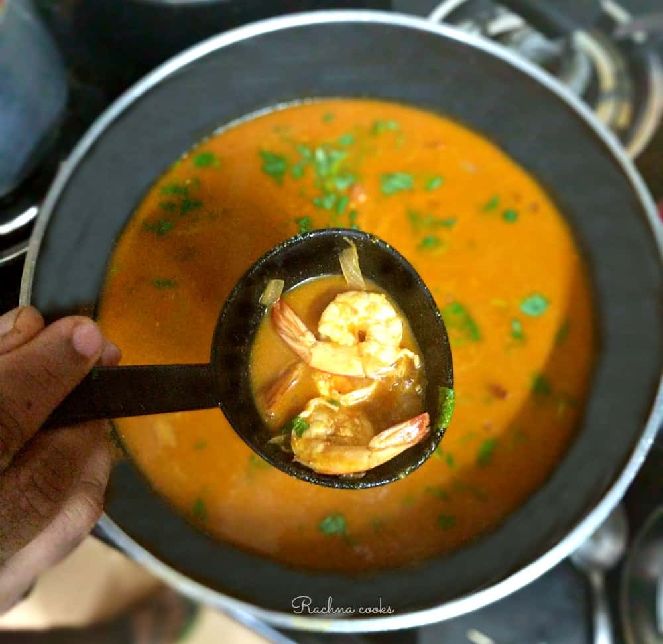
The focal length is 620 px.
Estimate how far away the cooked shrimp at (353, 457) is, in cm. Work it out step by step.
Edge pixels: (293, 423), (421, 440)
Physical span: about 4.5 cm
Span in pixels = sqrt((421 - 293)^2 + (440 - 423)^2) = 129 px
Distance from the camera = focal length * physical span / span in pixels = 620 * 4.5 / 129 = 21.6 cm
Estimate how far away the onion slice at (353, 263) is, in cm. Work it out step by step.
Edge pixels: (345, 237), (357, 290)
Physical span: about 2.1 cm
Span in pixels = sqrt((357 - 345)^2 + (290 - 237)^2) = 54 px
Distance from the camera = focal length * physical span / span in pixels = 620 * 2.1 / 54 = 24.1 cm
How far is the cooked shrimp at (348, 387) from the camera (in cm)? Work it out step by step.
Edge pixels: (311, 378), (377, 386)
Physical span: about 2.5 cm
Span in pixels = sqrt((377 - 311)^2 + (386 - 378)^2) = 66 px
Distance from the camera = focal length * physical span / span in pixels = 620 * 2.5 / 66 = 23.5 cm
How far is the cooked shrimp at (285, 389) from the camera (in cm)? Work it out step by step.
Edge pixels: (302, 363), (267, 413)
Physical span: about 2.3 cm
Span in pixels = sqrt((302 - 267)^2 + (413 - 363)^2) = 61 px
Distance from the camera = focal length * physical span / span in pixels = 620 * 2.3 / 61 = 23.4 cm
